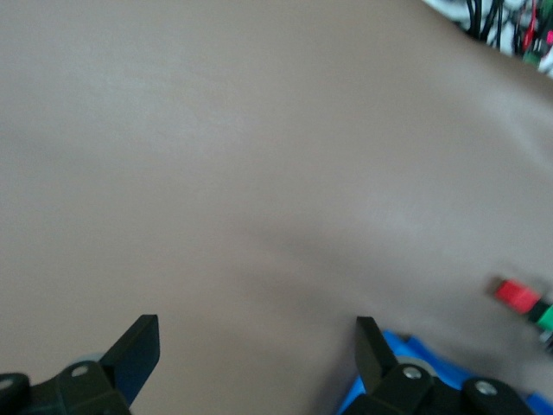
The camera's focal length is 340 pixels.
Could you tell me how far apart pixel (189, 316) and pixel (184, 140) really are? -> Just about 273 mm.
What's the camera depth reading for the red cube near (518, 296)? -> That's 554 mm.
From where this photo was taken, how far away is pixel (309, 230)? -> I'd say 531 mm.
